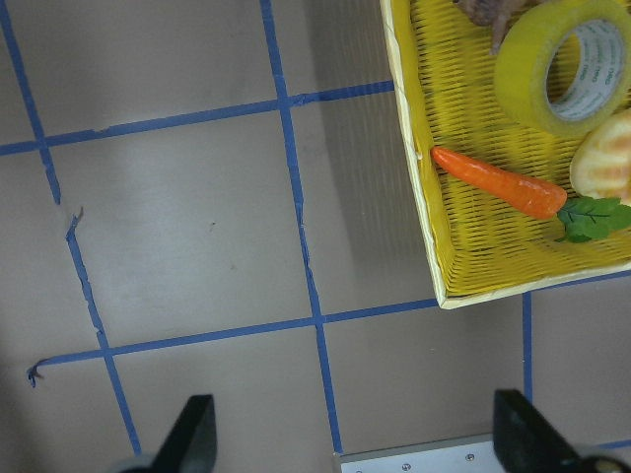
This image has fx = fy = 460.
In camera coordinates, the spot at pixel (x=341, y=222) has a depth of 48.3 cm.
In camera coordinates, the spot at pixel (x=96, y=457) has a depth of 55.9 cm.
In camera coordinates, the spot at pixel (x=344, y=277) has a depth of 50.0 cm.
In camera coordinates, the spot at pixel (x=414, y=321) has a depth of 51.7 cm.
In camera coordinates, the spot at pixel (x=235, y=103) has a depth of 44.8 cm.
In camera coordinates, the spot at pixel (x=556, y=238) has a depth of 47.8 cm.
